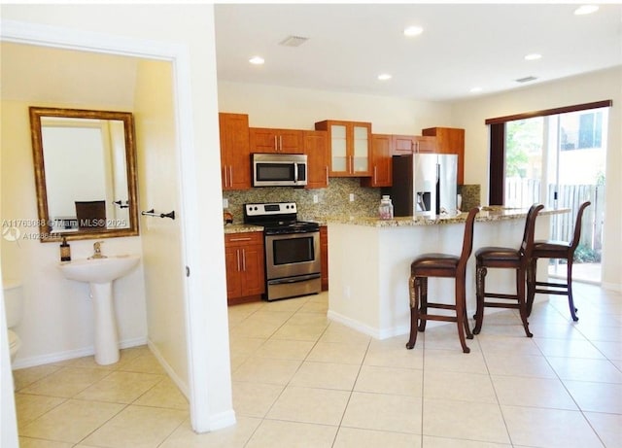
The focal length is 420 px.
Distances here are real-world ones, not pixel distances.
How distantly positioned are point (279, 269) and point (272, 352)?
1.58 m

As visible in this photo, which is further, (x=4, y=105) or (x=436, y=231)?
(x=436, y=231)

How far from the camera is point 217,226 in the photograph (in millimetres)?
2275

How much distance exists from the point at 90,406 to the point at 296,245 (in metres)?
2.80

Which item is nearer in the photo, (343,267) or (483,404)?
(483,404)

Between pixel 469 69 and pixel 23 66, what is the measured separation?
4.29 metres

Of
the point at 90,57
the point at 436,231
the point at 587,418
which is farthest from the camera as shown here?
the point at 436,231

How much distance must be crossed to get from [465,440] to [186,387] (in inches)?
66.4

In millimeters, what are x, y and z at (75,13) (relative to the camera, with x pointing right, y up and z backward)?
(-1030, 922, -1832)

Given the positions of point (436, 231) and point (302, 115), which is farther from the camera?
point (302, 115)

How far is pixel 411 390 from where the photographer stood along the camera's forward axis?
2.71 meters

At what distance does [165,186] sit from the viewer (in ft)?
9.12

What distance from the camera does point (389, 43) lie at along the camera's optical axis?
3.81m

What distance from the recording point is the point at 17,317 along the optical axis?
3.03m

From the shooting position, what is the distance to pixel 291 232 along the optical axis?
4.92 meters

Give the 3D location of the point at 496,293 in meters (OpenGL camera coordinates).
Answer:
(1.77, -0.67, -4.01)

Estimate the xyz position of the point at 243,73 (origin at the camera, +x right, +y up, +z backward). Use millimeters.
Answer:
(-770, 1717, -4777)

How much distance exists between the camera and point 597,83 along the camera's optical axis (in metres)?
5.11

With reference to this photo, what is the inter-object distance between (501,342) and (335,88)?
3.82 metres

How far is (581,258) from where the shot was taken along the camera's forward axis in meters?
5.74

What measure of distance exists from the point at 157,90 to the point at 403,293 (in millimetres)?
2556

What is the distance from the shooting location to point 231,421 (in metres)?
2.37

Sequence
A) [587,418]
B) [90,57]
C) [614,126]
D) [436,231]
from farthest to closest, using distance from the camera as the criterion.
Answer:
[614,126], [436,231], [90,57], [587,418]
